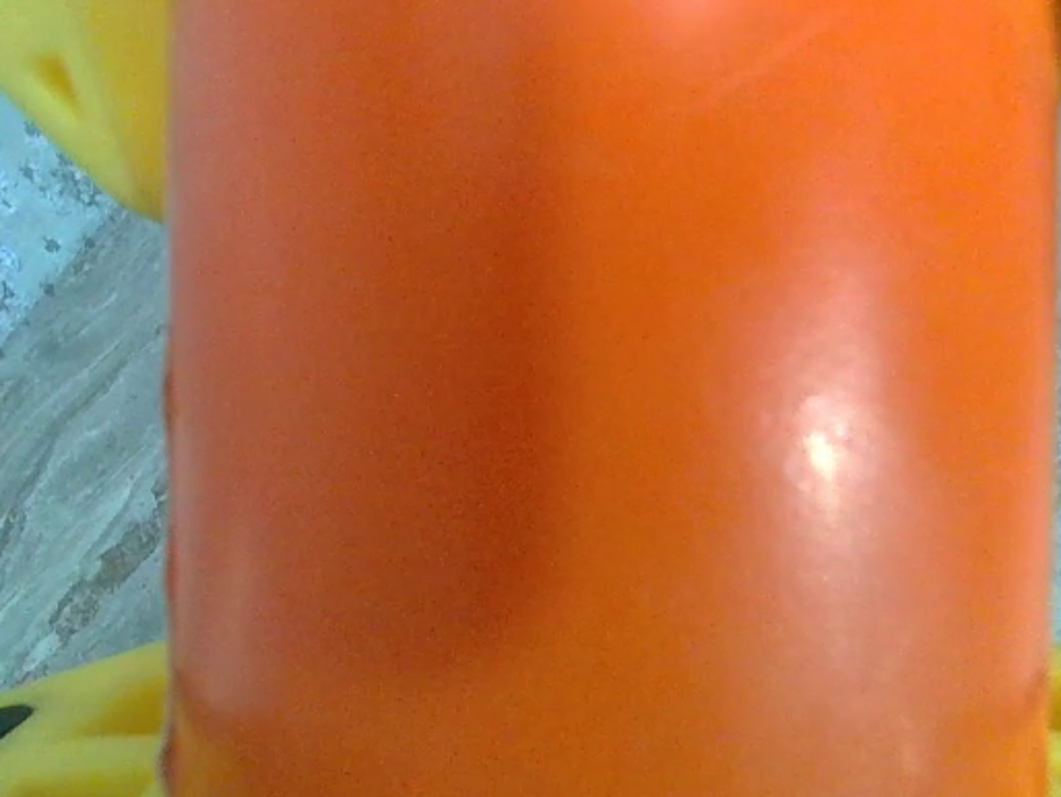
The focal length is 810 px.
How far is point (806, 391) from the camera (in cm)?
4.3
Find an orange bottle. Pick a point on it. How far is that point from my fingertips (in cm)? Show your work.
Where the fingertips would meet: at (605, 632), depth ≈ 9.3 cm
Orange bottle: at (614, 166), depth ≈ 4.2 cm
Forward = object depth - fingertip depth = 4.2 - 9.3 = -5.1 cm
Right of the fingertips ≈ 0.0 cm
Down from the fingertips ≈ -4.3 cm
Total distance = √(forward² + right² + down²) = √((-5.1)² + 0.0² + (-4.3)²) = 6.7 cm
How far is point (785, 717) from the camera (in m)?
0.042
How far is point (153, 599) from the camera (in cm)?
36.3
